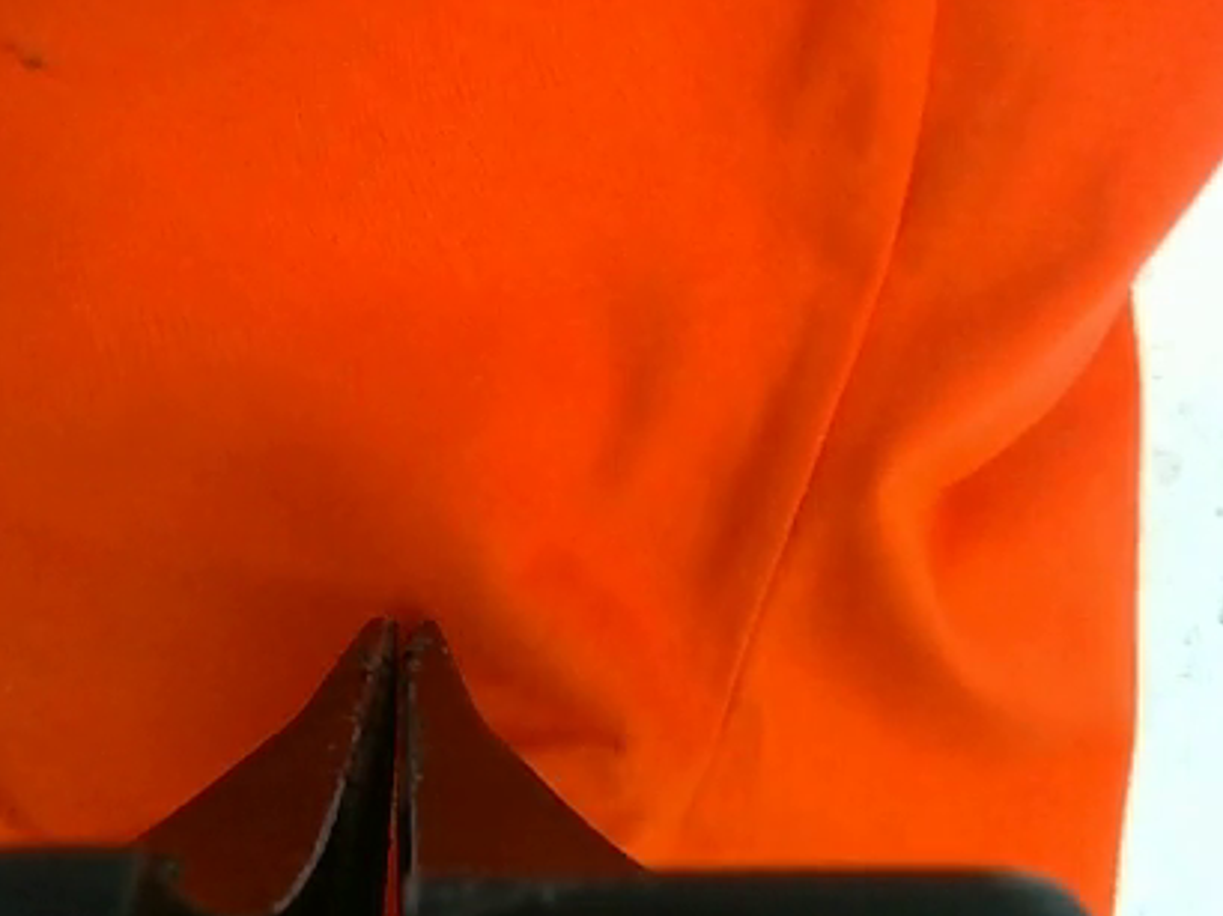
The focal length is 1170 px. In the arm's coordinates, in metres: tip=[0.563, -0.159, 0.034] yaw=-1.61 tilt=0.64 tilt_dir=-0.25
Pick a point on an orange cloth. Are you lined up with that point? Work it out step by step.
Orange cloth: pixel (374, 228)
Where the gripper would land if lowered vertically: (382, 669)
Gap right in the image ≈ -0.001 m
Gap up in the image ≈ 0.058 m
Image right, in the arm's axes = (cos(yaw), sin(yaw)) = (cos(-1.61), sin(-1.61)) = (-0.039, -0.999)
Image up, in the arm's axes = (-sin(yaw), cos(yaw)) = (0.999, -0.039)
Move = gap right × image right + gap up × image up = -0.001 × (-0.039, -0.999) + 0.058 × (0.999, -0.039) = (0.058, -0.001) m
Goal = tip + move = (0.563, -0.159) + (0.058, -0.001) = (0.621, -0.160) m
Distance to move = √(0.058² + (-0.001)²) = 0.058 m
Lined up (within 0.02 m)? 0.058 ≥ 0.02, so no
